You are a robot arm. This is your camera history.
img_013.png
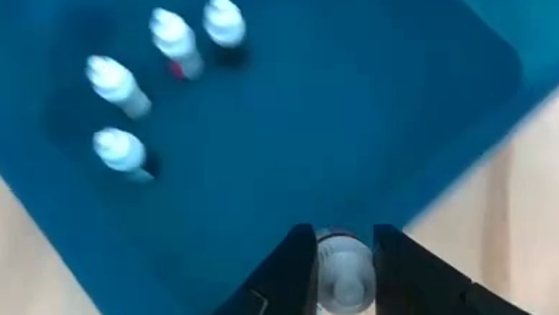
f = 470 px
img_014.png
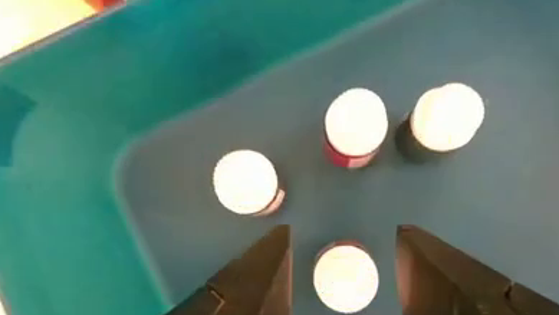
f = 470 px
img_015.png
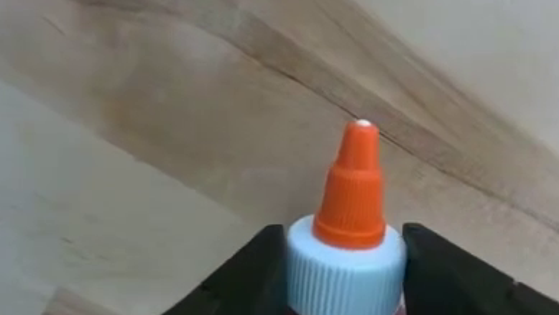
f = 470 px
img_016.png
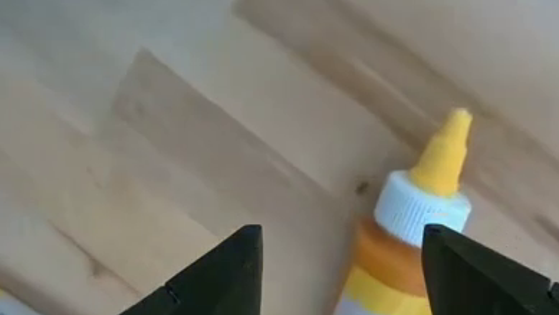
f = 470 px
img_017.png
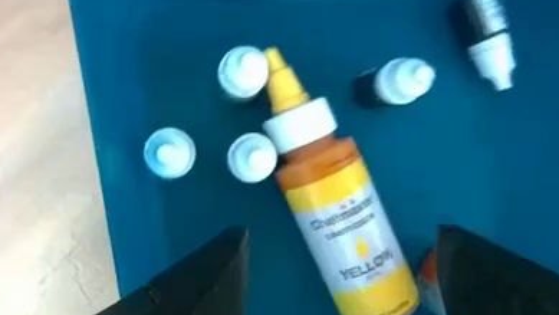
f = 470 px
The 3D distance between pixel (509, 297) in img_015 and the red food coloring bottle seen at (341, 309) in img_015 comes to 1.3 inches.
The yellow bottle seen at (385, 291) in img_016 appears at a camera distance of 5.4 inches.
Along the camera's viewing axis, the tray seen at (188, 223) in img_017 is 8.1 inches out.
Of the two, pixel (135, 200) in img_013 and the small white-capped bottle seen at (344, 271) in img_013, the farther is pixel (135, 200) in img_013.
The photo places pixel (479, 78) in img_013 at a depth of 10.2 inches.
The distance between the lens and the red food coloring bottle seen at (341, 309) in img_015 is 3.6 inches.
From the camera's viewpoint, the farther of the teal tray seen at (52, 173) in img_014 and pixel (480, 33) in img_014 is pixel (480, 33) in img_014.
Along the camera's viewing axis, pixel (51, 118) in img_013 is 10.1 inches out.
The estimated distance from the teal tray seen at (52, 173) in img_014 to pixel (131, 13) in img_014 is 2.2 inches.
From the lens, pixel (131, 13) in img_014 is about 4.4 inches away.
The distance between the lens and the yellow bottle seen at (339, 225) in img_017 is 7.2 inches.
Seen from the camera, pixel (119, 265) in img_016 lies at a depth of 8.0 inches.
